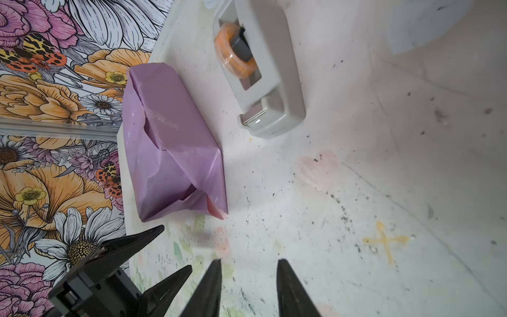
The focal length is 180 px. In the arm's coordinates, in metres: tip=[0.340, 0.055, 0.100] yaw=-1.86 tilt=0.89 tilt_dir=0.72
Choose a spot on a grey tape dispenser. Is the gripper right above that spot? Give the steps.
Grey tape dispenser: at (263, 90)
Going straight down, the gripper lands at: (319, 225)
Offset right in the picture ≈ -0.038 m
Offset up in the picture ≈ 0.111 m
Picture right, in the arm's axes = (cos(yaw), sin(yaw)) = (cos(-1.86), sin(-1.86)) = (-0.285, -0.958)
Picture up, in the arm's axes = (-sin(yaw), cos(yaw)) = (0.958, -0.285)
Move = offset right × picture right + offset up × picture up = -0.038 × (-0.285, -0.958) + 0.111 × (0.958, -0.285) = (0.117, 0.005) m
Target = tip + move = (0.340, 0.055) + (0.117, 0.005) = (0.457, 0.060) m
Length of the move = √(0.117² + 0.005²) = 0.117 m
Lined up (within 0.02 m)? 0.117 ≥ 0.02, so no
